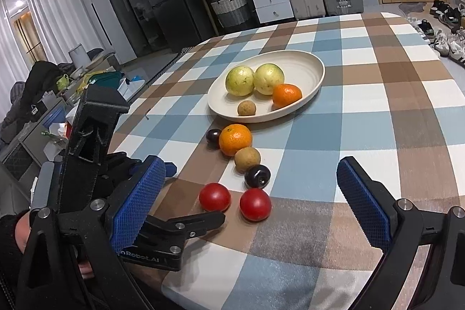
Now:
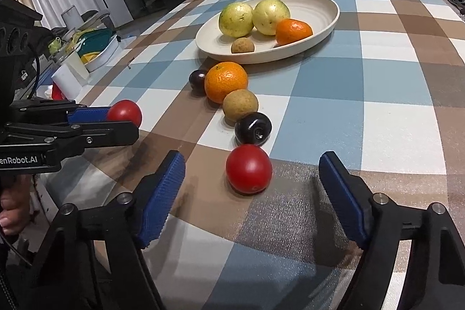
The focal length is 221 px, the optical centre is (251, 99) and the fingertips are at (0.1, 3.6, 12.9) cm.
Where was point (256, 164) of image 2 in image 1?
[260, 201]
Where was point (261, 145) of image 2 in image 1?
[263, 188]
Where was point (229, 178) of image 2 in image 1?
[242, 211]
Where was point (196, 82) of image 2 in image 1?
[211, 139]
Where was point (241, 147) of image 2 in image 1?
[249, 190]
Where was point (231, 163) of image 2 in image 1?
[243, 201]
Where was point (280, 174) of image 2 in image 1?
[277, 207]
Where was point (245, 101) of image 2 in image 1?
[251, 157]
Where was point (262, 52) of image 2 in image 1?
[262, 115]
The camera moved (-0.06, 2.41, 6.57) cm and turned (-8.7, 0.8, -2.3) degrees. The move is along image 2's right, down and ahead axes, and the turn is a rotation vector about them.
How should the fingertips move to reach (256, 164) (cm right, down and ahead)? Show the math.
Match in image 1: (260, 201)
Lens distortion: small
Without the rotation = (260, 201) rotated by (8.7, -0.8, 2.3) degrees = (253, 163)
Shift in x = 253 - 256 = -3 px, too small to triangulate
Depth by eye ~ 12.7 cm
Right of the camera = (x - centre x) * depth / focal length = (256 - 251) * 12.7 / 221 = 0.3 cm
Down from the camera = (y - centre y) * depth / focal length = (164 - 99) * 12.7 / 221 = 3.7 cm
From the fingertips = (right, down, depth) - fingertips = (0.3, 3.7, 12.7) - (0.1, 3.6, 12.9) = (0.2, 0.1, -0.2) cm
Between the fingers? yes
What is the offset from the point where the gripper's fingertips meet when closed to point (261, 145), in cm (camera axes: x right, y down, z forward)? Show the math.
Match in image 1: (263, 188)
Lens distortion: small
Without the rotation = (263, 188) rotated by (8.7, -0.8, 2.3) degrees = (257, 151)
Shift in y = 151 - 145 = 6 px, too small to triangulate
Depth by eye ~ 16.4 cm
Right of the camera = (x - centre x) * depth / focal length = (261 - 251) * 16.4 / 221 = 0.7 cm
Down from the camera = (y - centre y) * depth / focal length = (145 - 99) * 16.4 / 221 = 3.4 cm
From the fingertips = (right, down, depth) - fingertips = (0.7, 3.4, 16.4) - (0.1, 3.6, 12.9) = (0.6, -0.2, 3.5) cm
Between the fingers? no
